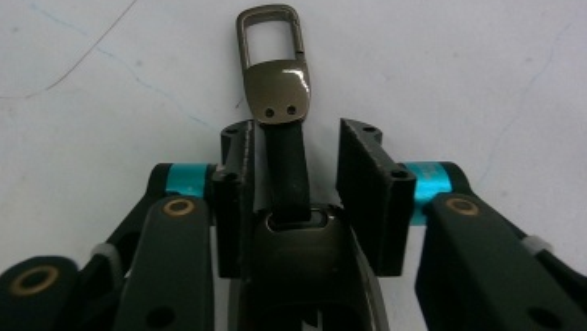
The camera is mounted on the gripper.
1. Need depth of the small metal clip near (x=276, y=78) from the camera. In millimeters, please. No need to be exact.
around 109 millimeters
2. Find the true width of the small metal clip near (x=276, y=78). In millimeters, please. No need to be exact.
around 20 millimeters
